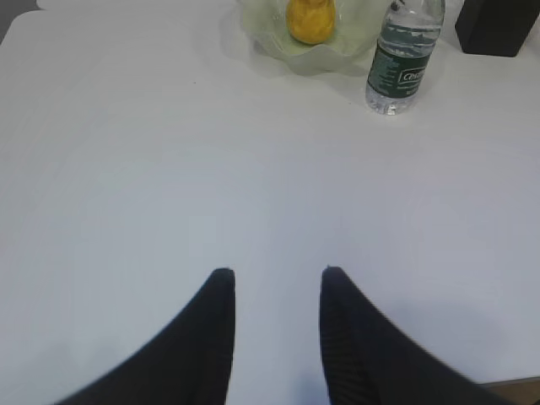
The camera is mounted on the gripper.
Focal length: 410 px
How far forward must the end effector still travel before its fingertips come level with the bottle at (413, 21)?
Approx. 34.2 cm.
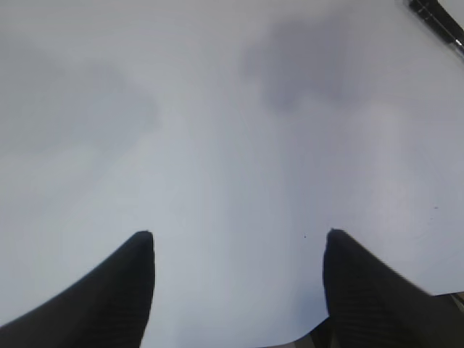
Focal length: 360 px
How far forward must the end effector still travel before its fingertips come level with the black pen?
Approx. 18.5 cm.
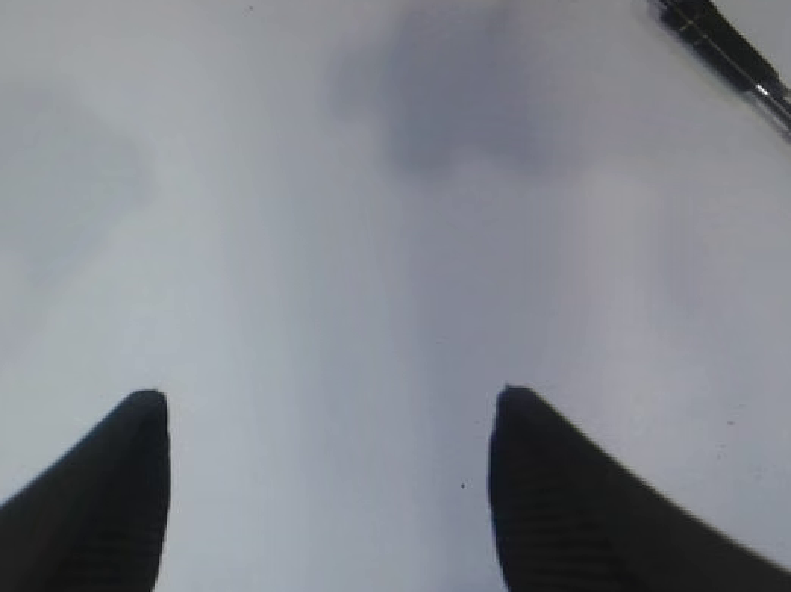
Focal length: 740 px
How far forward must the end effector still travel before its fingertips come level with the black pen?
Approx. 19.0 cm.
